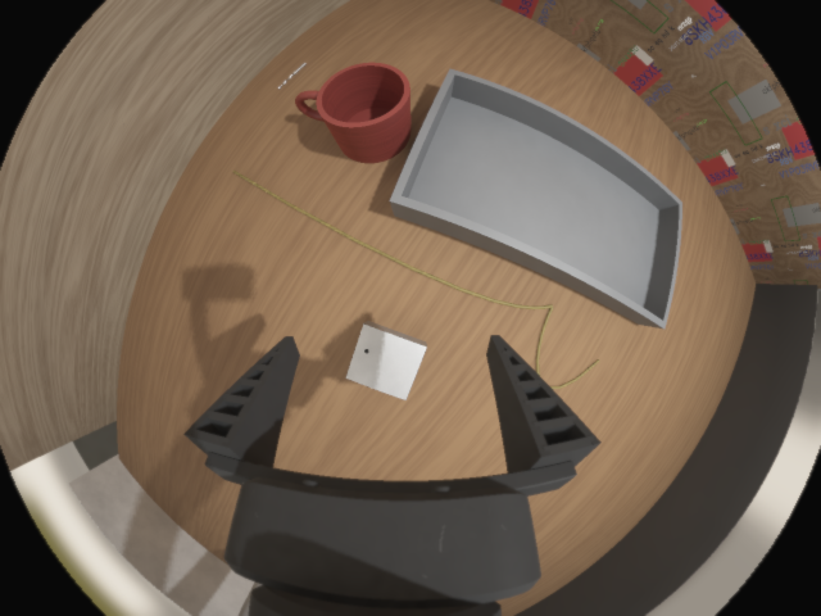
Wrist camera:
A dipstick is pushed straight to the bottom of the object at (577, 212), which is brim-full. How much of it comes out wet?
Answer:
3.9 cm
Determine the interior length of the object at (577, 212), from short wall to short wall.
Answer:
30.8 cm
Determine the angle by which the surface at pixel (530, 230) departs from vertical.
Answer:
90 deg
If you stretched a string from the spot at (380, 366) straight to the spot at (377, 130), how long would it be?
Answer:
20.6 cm
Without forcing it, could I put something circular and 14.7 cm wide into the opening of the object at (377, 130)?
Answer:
no
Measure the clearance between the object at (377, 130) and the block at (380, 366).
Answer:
16.2 cm
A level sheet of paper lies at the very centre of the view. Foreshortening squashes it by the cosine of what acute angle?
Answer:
4 deg
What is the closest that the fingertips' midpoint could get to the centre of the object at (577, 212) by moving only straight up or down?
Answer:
21.0 cm
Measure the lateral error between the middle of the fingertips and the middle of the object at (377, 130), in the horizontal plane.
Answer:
20.2 cm
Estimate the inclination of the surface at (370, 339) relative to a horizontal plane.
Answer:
0 deg
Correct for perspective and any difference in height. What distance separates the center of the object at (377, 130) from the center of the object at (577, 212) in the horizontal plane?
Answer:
21.8 cm
